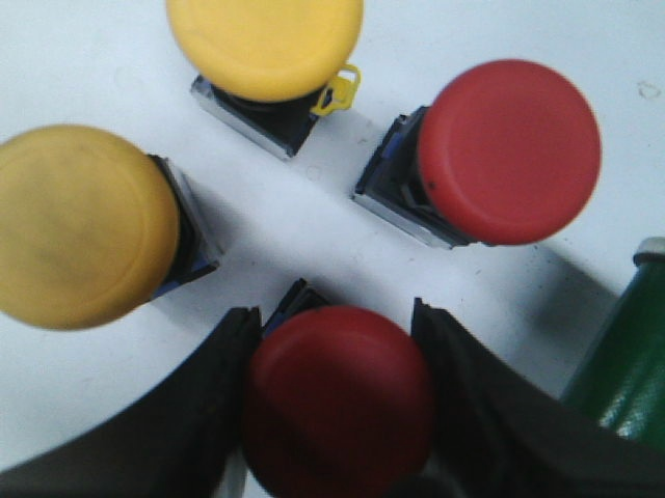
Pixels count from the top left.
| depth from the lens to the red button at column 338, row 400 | 0.097 m |
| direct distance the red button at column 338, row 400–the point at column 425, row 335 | 0.031 m |
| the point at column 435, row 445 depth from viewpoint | 0.102 m |
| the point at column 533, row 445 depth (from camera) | 0.068 m |
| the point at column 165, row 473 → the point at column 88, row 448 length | 0.013 m |
